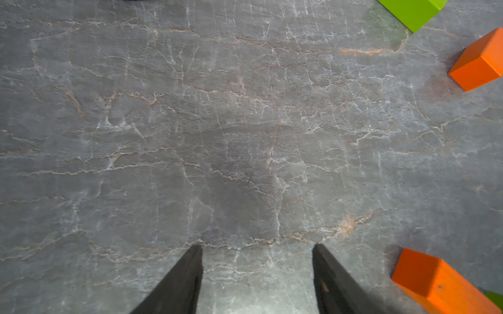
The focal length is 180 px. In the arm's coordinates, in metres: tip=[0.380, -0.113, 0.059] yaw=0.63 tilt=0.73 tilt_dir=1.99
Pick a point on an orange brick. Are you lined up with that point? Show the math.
Orange brick: pixel (425, 277)
Going straight down, the gripper lands at: (243, 238)
Gap right in the image ≈ 0.130 m
Gap up in the image ≈ -0.025 m
Image right, in the arm's axes = (cos(yaw), sin(yaw)) = (cos(0.63), sin(0.63)) = (0.808, 0.589)
Image up, in the arm's axes = (-sin(yaw), cos(yaw)) = (-0.589, 0.808)
Move = gap right · image right + gap up · image up = 0.130 · (0.808, 0.589) + (-0.025) · (-0.589, 0.808) = (0.120, 0.056) m
New position = tip + move = (0.380, -0.113) + (0.120, 0.056) = (0.500, -0.057) m
Distance to move = √(0.120² + 0.056²) = 0.132 m
Lined up (within 0.02 m)? 0.132 ≥ 0.02, so no
